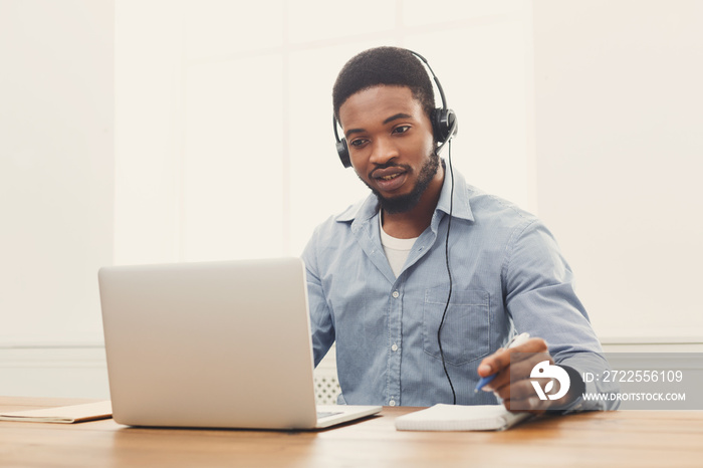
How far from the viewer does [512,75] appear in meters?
2.48

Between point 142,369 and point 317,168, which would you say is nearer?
point 142,369

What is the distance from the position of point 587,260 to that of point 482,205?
0.77 meters

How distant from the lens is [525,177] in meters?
2.43

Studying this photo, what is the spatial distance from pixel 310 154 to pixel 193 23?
2.87 feet

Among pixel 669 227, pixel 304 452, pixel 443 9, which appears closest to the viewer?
pixel 304 452

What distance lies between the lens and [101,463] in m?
0.73

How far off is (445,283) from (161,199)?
6.07ft

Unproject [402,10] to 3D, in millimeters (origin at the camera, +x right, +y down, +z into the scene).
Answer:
(207, -913, 2688)

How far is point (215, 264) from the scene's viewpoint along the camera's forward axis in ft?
2.89

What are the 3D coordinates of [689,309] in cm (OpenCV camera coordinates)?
(105, 24, 204)

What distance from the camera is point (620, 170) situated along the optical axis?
2123 millimetres

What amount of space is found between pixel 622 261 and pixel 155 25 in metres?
2.19

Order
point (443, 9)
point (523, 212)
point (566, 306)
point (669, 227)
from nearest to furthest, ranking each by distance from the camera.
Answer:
point (566, 306)
point (523, 212)
point (669, 227)
point (443, 9)

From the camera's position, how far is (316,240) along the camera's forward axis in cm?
172

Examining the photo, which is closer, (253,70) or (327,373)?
(327,373)

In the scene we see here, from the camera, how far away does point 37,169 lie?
2680 mm

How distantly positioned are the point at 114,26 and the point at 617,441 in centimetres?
263

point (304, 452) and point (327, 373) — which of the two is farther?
point (327, 373)

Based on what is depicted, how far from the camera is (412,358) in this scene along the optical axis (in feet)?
4.80

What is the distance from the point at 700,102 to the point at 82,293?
238 cm

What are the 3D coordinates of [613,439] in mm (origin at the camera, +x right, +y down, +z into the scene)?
(305, 239, 767)

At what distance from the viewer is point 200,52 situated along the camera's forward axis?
120 inches
